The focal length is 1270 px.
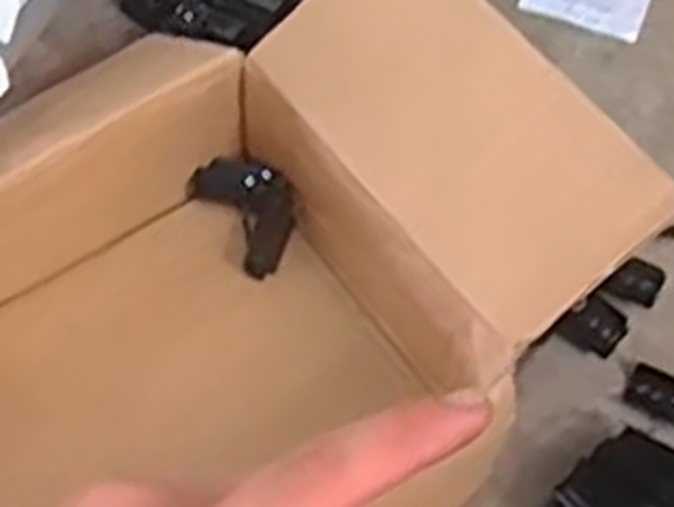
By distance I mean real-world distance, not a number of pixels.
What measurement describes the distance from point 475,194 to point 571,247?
6.5 cm

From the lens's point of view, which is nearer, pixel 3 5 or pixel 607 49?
pixel 3 5

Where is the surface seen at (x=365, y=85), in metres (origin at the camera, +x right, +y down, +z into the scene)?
(0.018, -0.105, 0.796)

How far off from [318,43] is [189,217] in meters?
0.171

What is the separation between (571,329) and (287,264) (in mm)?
199

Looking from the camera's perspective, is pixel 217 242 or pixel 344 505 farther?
pixel 217 242

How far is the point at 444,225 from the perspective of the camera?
2.501 ft

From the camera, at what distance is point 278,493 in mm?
315

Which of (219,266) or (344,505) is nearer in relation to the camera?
(344,505)

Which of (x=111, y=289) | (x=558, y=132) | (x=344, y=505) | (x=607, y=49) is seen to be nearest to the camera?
(x=344, y=505)

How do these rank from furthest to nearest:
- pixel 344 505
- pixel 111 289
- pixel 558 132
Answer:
1. pixel 111 289
2. pixel 558 132
3. pixel 344 505

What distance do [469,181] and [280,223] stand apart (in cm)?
16.8

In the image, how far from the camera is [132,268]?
87.8cm

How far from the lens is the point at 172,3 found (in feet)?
3.255

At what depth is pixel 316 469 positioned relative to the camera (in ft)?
1.041

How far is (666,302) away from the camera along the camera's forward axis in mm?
892

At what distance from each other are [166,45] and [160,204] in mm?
111

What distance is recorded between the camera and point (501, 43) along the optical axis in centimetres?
76.6

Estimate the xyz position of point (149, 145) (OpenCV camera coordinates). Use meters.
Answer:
(-0.124, -0.072, 0.837)

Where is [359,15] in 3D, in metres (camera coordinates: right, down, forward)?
(0.014, -0.150, 0.801)

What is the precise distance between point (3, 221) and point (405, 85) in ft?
0.877

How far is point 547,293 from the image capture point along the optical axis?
0.732 meters

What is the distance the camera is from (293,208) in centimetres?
88.1
